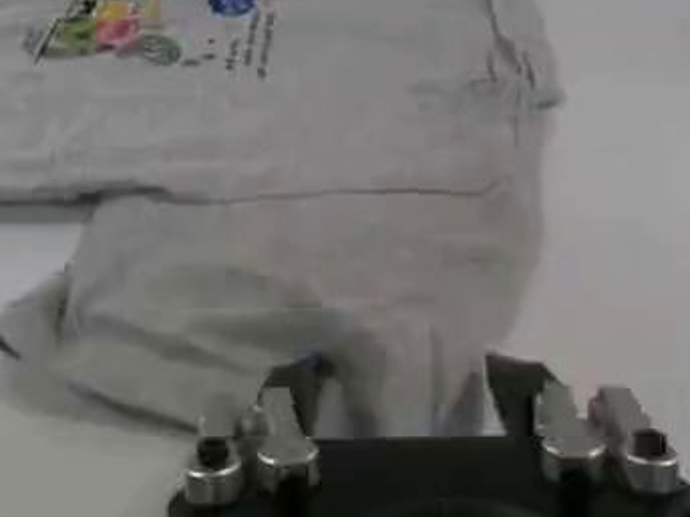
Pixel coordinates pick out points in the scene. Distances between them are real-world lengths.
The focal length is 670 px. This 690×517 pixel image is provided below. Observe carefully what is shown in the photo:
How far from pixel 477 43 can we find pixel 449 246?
0.19 meters

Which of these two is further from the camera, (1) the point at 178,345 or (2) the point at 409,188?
(2) the point at 409,188

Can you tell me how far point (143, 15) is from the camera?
1.341 feet

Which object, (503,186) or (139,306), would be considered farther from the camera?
(503,186)

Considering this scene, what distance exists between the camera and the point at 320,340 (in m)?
0.23

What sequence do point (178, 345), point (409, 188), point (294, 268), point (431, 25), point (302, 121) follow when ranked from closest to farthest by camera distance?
point (178, 345)
point (294, 268)
point (409, 188)
point (302, 121)
point (431, 25)

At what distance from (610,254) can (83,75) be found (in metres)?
0.28

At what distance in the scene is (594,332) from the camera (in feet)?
0.81

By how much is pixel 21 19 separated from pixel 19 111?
104 millimetres

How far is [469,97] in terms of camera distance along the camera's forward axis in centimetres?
36.3

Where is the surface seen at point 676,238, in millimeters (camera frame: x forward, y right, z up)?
(288, 149, 9)

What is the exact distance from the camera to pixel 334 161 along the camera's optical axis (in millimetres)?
313

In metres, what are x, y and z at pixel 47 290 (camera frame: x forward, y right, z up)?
(0.246, -0.106, -0.011)

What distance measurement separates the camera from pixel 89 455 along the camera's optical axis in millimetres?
207

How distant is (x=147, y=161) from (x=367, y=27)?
7.23 inches

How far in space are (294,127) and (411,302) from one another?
124 mm

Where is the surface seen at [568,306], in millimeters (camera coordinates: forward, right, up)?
(255, 88, -19)

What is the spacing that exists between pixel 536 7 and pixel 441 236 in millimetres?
263

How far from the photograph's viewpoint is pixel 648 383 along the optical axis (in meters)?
0.23

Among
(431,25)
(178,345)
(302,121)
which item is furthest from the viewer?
(431,25)

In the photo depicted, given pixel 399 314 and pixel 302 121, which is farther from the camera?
pixel 302 121

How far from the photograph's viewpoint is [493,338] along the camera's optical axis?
9.59 inches

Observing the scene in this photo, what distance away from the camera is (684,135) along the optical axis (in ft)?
1.15
